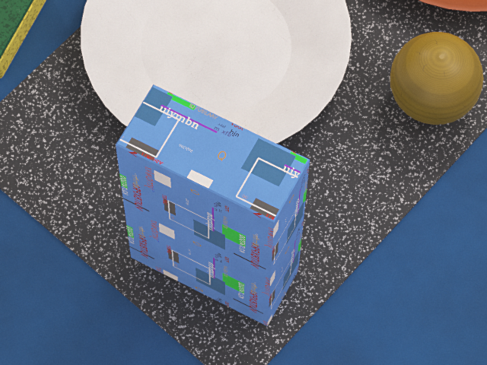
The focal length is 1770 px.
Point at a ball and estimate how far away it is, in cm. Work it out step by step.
Pixel: (436, 77)
Edges: (436, 32), (436, 124)
Size in the image = 124 - 32 = 92 px
Physical size ≈ 5.6 cm
Distance from the camera = focal length · physical size / size in the image = 1770 · 5.6 / 92 = 107.7 cm
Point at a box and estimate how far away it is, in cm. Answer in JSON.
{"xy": [212, 203], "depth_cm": 92.1}
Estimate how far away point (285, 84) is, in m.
1.107
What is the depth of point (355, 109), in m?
1.107
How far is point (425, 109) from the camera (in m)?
1.065
